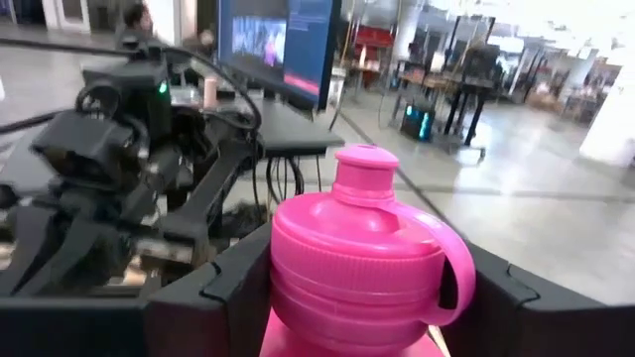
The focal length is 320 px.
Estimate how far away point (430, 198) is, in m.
3.089
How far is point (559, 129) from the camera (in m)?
5.977
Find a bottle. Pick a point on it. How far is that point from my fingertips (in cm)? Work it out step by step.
Where the fingertips would meet: at (349, 235), depth ≈ 10.9 cm
Bottle: at (362, 248), depth ≈ 7.1 cm
Forward = object depth - fingertip depth = 7.1 - 10.9 = -3.8 cm
Right of the fingertips ≈ -0.1 cm
Down from the fingertips ≈ -0.3 cm
Total distance = √(forward² + right² + down²) = √((-3.8)² + (-0.1)² + (-0.3)²) = 3.8 cm
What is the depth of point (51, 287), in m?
0.207
